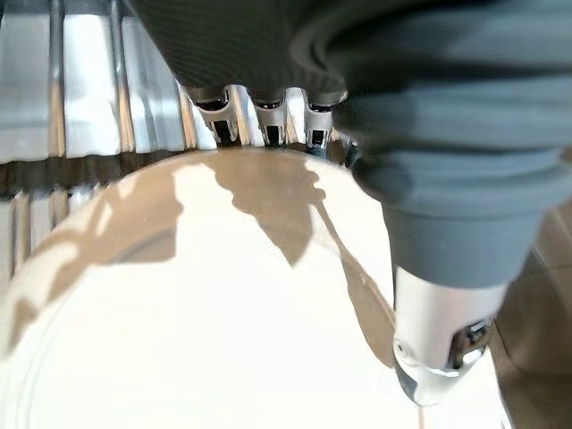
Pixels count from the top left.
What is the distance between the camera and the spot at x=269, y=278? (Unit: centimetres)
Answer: Approximately 14.1 centimetres.
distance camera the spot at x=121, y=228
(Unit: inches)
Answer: Approximately 5.1 inches.
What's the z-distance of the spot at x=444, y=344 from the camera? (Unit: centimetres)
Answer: Approximately 7.4 centimetres.
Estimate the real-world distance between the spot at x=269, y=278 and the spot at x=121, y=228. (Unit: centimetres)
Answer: Approximately 7.3 centimetres.
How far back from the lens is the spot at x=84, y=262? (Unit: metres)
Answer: Approximately 0.126 metres.
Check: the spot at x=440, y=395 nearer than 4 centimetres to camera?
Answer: No.
